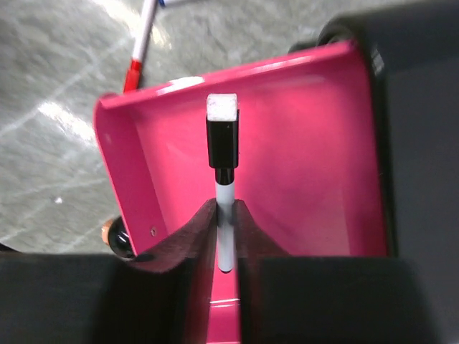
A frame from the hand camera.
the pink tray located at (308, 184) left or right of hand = right
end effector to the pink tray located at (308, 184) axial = 2.7cm
